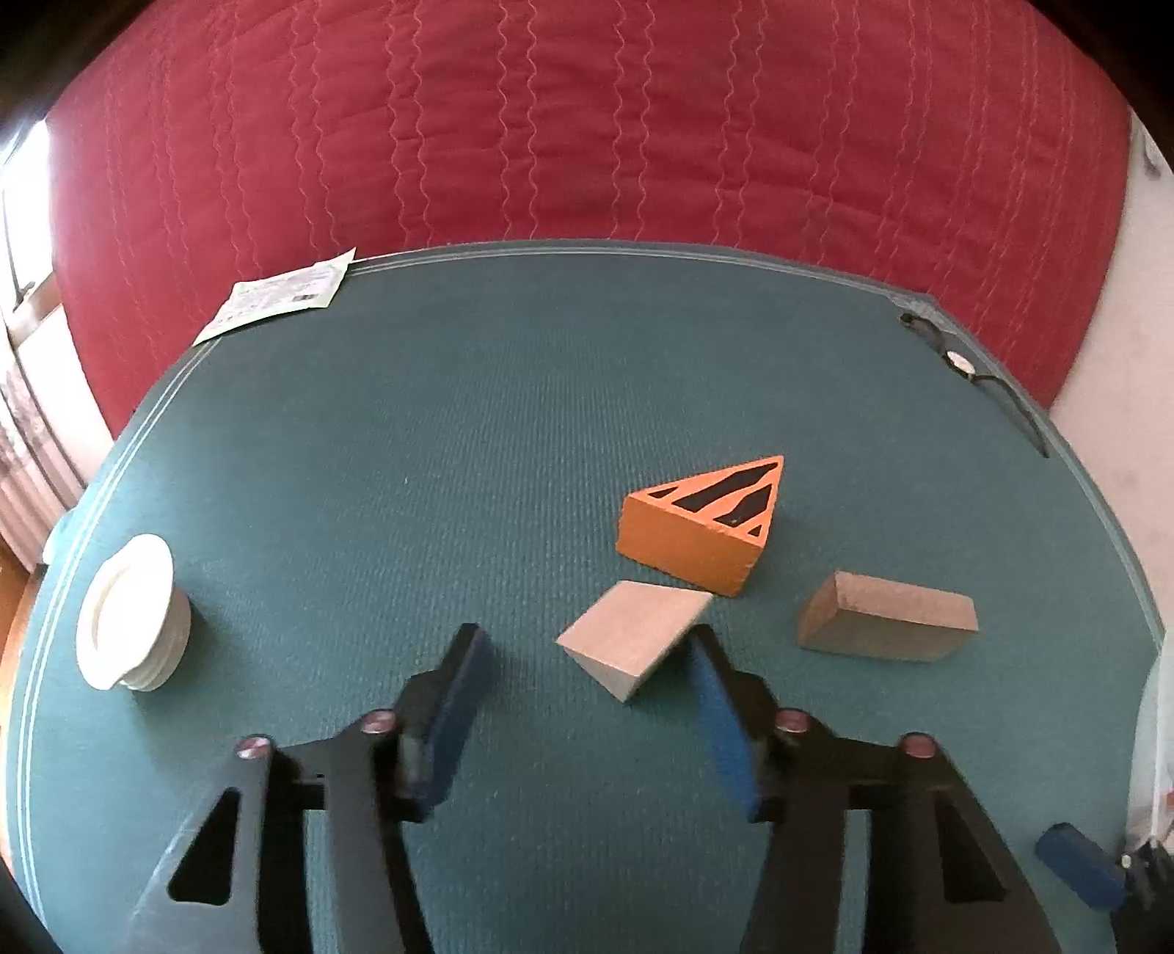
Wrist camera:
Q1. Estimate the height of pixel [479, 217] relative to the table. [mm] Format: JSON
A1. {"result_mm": 23}

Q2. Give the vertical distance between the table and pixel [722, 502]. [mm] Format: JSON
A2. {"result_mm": 30}

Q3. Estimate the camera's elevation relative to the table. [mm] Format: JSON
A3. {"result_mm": 124}

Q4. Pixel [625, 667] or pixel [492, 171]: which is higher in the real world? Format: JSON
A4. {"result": "pixel [492, 171]"}

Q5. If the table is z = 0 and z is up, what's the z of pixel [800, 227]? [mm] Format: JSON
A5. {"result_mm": 37}

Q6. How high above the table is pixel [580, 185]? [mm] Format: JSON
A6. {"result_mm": 51}

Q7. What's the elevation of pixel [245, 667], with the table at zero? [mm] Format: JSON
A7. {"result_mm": 0}

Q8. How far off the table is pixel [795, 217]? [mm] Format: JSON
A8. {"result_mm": 46}

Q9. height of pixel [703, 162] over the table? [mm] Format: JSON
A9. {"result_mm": 84}

